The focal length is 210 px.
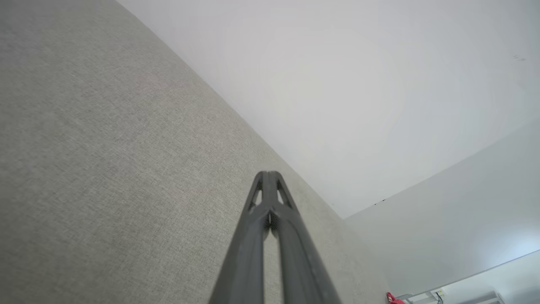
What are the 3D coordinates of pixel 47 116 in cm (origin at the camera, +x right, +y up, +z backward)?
(-18.8, 2.4, -16.9)

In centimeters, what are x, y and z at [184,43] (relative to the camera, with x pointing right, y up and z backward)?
(-23.4, 28.0, -57.7)

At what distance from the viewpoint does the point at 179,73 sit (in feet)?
1.254

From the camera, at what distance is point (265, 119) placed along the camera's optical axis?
26.68 inches

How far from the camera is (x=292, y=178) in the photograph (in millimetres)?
480

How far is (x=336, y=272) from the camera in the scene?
1.215ft

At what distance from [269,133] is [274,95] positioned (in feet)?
0.430

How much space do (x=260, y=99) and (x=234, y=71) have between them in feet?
0.365

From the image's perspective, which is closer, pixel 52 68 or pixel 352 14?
pixel 52 68

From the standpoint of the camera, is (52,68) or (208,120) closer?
(52,68)

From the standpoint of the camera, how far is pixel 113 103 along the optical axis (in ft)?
0.747

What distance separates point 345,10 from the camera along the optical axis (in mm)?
505

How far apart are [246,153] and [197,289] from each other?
8.90 inches

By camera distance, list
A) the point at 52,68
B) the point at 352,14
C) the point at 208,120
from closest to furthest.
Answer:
the point at 52,68, the point at 208,120, the point at 352,14

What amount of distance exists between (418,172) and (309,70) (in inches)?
21.58

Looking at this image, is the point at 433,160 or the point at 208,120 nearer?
the point at 208,120

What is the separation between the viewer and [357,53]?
553 millimetres

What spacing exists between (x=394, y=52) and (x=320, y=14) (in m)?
0.223

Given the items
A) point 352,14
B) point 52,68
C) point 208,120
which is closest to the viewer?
point 52,68

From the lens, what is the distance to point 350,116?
25.64 inches

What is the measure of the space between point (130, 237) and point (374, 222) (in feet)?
3.130

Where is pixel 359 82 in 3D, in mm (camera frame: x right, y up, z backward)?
(260, 176, -596)

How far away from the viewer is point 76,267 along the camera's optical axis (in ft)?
0.443
